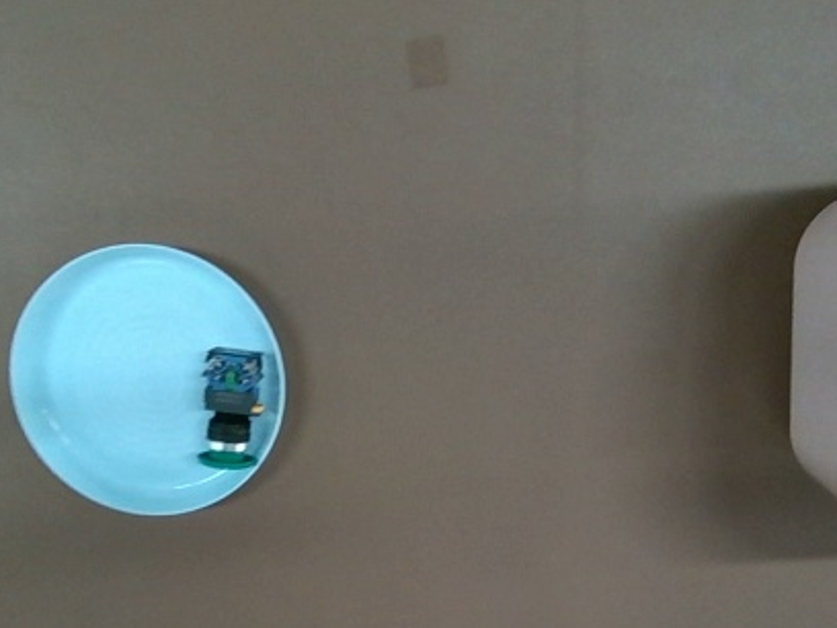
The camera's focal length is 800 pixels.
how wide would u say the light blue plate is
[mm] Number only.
185

